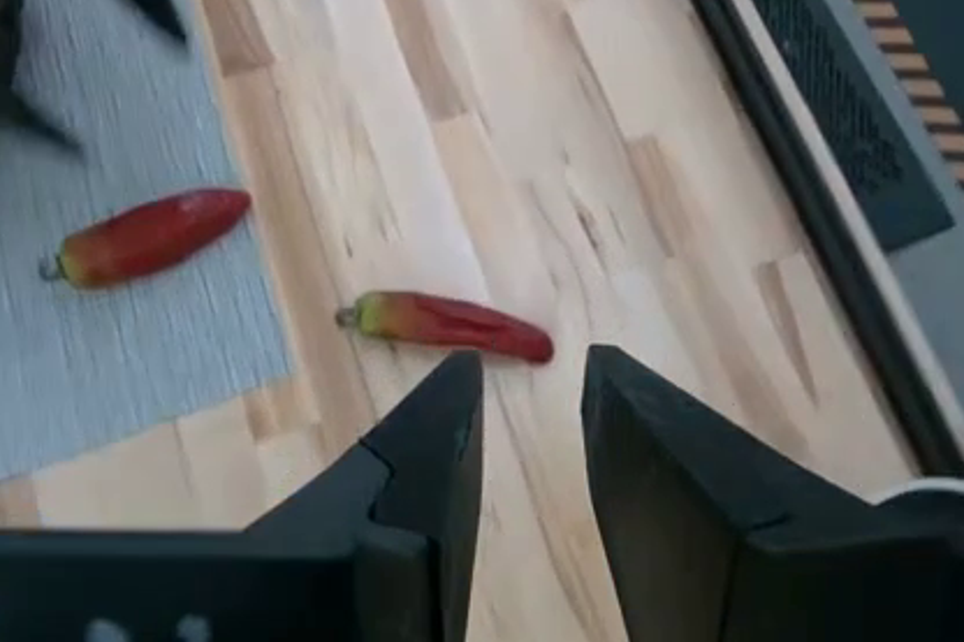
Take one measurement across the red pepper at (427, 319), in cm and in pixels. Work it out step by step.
Physical span ≈ 13.1 cm
Opposite edges: (352, 308), (551, 339)
Span in the image = √((551 - 352)² + (339 - 308)²) = 201 px
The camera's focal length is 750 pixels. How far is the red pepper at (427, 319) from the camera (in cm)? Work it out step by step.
Depth = focal length · physical span / span in the image = 750 · 13.1 / 201 = 48.9 cm
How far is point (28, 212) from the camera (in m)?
0.516
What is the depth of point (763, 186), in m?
0.538
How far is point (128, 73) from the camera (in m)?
0.549
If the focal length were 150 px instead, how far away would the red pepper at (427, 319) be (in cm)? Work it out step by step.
Depth = focal length · physical span / span in the image = 150 · 13.1 / 201 = 9.8 cm
